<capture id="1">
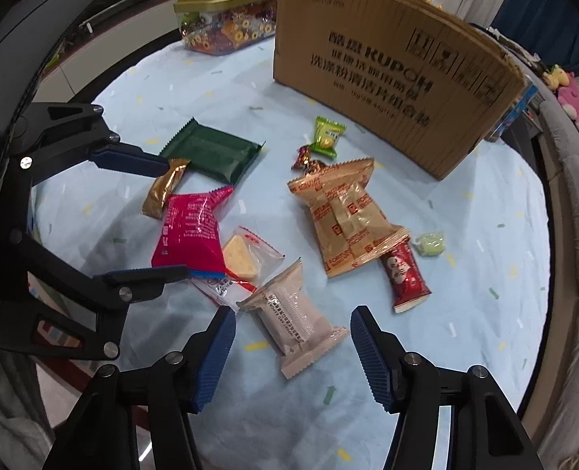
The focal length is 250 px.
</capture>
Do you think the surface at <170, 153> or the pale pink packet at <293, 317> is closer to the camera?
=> the pale pink packet at <293, 317>
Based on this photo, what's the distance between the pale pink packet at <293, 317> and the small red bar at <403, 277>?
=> 3 inches
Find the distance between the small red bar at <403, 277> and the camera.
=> 6 inches
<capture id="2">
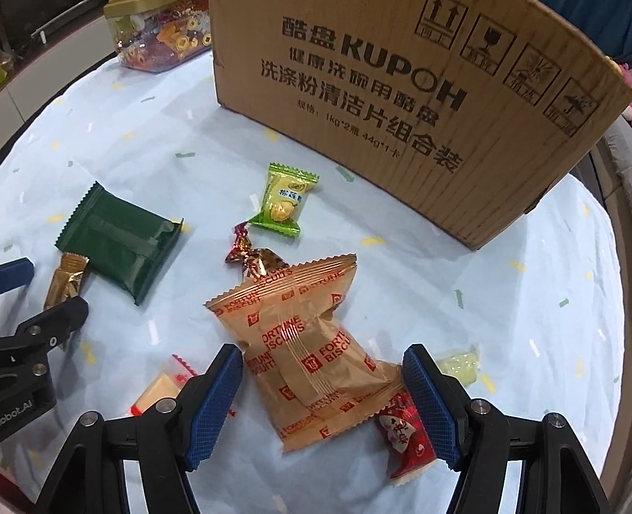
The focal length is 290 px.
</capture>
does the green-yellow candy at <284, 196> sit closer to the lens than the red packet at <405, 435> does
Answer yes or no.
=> no
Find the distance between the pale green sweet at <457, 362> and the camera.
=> 5 inches
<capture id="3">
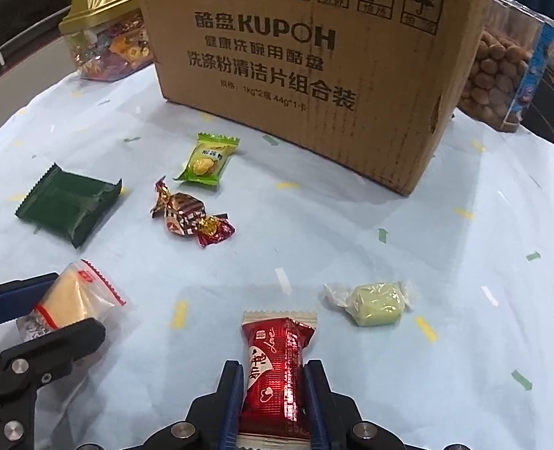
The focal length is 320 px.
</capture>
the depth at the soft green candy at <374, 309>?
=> 5 inches
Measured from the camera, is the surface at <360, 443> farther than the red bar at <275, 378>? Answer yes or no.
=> no
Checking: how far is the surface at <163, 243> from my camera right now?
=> 7 inches
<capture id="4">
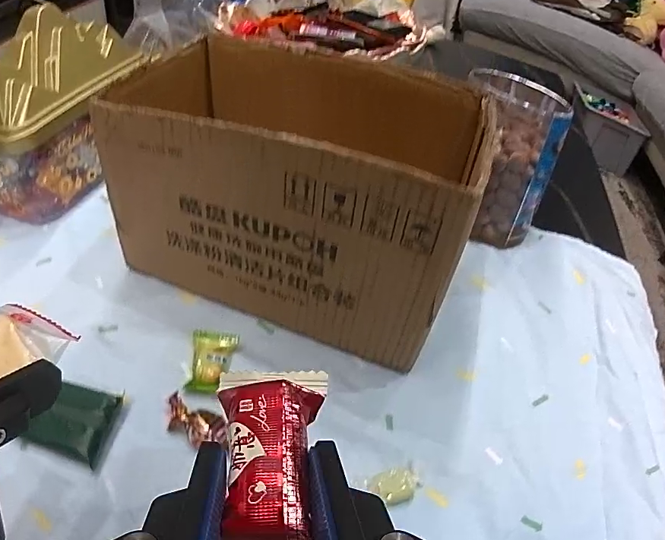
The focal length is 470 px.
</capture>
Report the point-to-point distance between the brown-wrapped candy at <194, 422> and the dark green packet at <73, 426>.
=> 3 inches
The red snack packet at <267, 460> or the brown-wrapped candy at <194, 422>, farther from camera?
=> the brown-wrapped candy
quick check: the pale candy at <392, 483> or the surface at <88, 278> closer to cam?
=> the pale candy at <392, 483>
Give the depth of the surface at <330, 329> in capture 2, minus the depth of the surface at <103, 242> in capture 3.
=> -3 inches
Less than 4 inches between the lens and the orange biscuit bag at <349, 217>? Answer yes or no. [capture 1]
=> no
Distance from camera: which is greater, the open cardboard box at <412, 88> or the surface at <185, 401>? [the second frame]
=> the open cardboard box at <412, 88>
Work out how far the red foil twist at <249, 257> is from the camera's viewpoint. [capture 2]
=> 6 inches
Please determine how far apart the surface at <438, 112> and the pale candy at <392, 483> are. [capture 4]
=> 10 inches
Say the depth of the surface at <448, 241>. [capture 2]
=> 7 inches
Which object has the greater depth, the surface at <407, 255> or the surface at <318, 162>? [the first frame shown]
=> the surface at <318, 162>
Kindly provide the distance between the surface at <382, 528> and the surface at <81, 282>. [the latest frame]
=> 13 inches
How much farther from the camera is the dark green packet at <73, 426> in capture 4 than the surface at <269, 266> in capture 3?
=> 3 inches
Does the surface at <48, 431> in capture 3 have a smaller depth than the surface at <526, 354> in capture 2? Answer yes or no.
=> yes
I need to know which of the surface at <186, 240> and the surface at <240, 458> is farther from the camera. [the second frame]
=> the surface at <186, 240>
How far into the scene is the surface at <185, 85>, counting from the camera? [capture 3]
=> 10 inches
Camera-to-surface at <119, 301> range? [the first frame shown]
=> 4 inches
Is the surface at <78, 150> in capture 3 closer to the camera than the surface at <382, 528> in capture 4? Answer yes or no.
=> no
